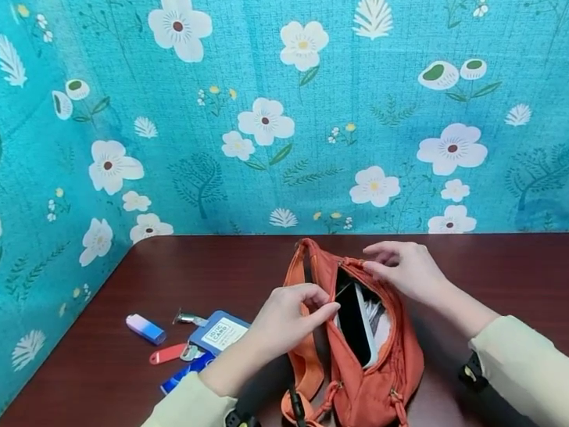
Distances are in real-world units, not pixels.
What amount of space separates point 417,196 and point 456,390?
14.76 inches

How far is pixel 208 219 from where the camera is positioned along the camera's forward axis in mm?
787

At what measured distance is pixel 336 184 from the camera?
68.5cm

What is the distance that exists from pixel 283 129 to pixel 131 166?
0.31 m

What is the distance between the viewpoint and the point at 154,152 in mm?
690

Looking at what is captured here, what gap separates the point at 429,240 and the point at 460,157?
20.7 centimetres

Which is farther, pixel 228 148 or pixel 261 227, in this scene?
pixel 261 227

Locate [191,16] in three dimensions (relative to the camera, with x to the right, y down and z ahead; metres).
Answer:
(-0.128, -0.303, 0.513)

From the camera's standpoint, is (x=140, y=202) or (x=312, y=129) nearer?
(x=312, y=129)

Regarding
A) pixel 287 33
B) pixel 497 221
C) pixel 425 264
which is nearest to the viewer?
pixel 425 264

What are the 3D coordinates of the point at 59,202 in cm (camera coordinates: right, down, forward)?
(-30.0, -1.8, 52.8)

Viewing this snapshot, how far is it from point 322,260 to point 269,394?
206mm

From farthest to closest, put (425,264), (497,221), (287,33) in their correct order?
(497,221) > (287,33) > (425,264)

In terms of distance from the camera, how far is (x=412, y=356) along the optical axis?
0.47 meters

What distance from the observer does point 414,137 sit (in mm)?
616

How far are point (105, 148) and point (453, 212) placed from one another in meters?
0.66

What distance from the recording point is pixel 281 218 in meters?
0.75

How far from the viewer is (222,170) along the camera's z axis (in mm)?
689

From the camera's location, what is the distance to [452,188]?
67.4 cm

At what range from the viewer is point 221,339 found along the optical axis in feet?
1.92

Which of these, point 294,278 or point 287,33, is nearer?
point 287,33

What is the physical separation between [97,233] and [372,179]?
1.591 ft

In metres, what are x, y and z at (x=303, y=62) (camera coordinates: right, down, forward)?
(0.028, -0.244, 0.527)
